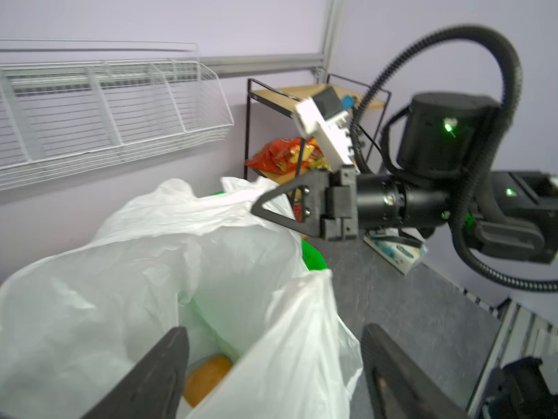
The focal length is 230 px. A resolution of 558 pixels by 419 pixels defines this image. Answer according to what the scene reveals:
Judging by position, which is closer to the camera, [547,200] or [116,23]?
[547,200]

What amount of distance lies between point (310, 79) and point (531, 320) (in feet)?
2.823

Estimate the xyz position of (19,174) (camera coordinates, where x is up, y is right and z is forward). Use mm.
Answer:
(46, -369, 319)

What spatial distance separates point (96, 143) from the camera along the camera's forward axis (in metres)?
0.484

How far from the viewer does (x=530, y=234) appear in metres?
0.204

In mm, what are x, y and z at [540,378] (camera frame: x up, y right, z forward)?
(-222, 366, 347)

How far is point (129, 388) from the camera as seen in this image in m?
0.060

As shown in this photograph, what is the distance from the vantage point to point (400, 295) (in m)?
0.599

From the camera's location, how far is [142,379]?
0.206ft

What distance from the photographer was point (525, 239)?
20.7 centimetres

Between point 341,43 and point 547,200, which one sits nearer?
point 547,200

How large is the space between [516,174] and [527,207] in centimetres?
5.3

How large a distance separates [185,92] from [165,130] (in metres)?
0.098

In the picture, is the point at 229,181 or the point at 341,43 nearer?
the point at 229,181

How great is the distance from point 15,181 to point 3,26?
0.223 metres

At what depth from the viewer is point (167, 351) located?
2.96 inches

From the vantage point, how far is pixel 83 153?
0.344 metres

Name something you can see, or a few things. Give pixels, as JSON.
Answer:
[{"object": "white plastic bag", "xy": [120, 289]}]
